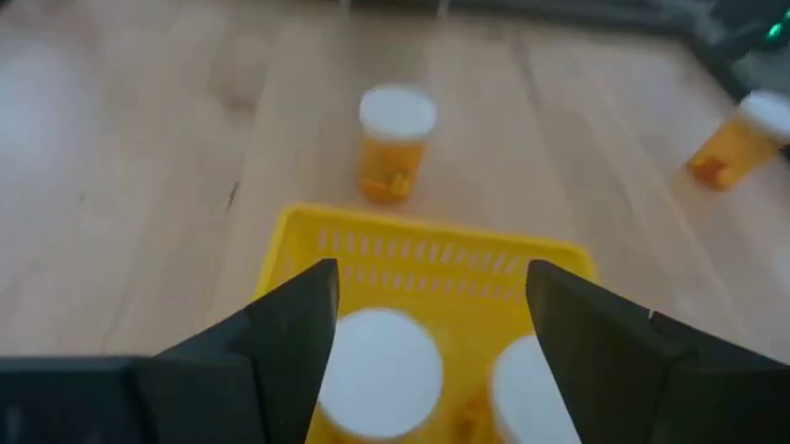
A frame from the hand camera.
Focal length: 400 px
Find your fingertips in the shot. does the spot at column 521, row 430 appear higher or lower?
Lower
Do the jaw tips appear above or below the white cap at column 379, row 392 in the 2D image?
Above
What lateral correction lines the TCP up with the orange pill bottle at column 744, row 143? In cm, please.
Right by 25.9 centimeters
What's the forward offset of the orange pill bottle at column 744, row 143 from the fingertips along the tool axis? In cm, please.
21.3 centimeters
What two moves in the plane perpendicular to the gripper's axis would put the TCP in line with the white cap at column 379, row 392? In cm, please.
Left by 1.5 centimeters, down by 4.5 centimeters
